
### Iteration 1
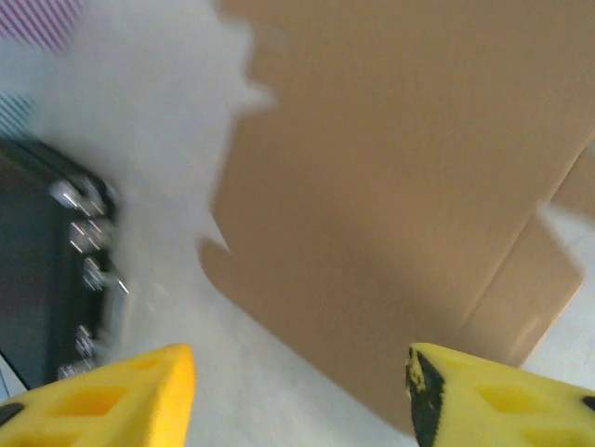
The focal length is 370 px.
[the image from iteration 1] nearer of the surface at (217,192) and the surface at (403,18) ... surface at (403,18)
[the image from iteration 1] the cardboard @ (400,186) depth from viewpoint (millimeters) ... 244

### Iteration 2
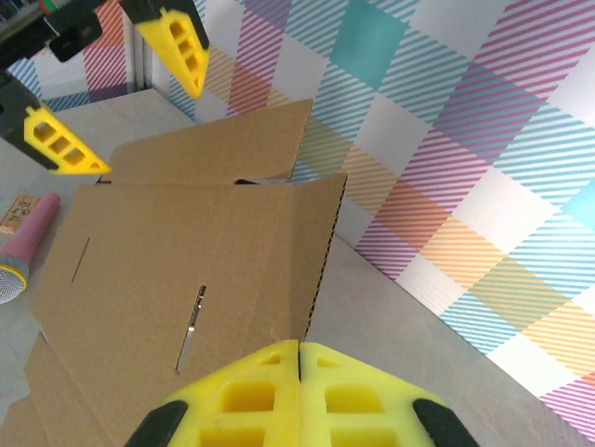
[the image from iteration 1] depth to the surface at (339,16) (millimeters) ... 252
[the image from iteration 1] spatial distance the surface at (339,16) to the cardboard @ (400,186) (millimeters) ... 126
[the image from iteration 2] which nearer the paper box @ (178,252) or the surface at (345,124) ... paper box @ (178,252)
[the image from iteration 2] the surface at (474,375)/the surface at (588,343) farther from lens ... surface at (474,375)
